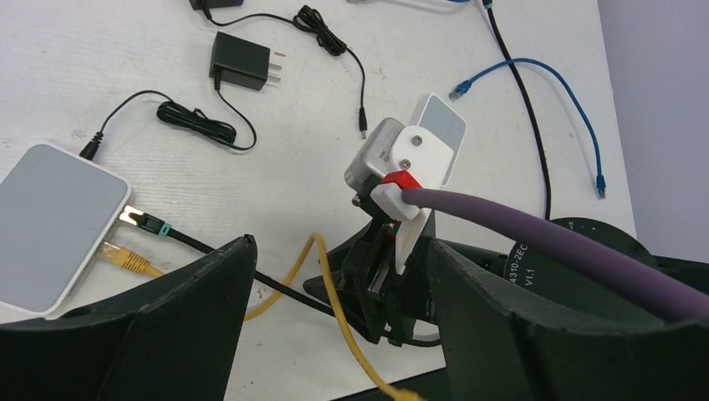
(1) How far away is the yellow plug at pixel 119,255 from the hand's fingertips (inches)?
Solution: 8.3
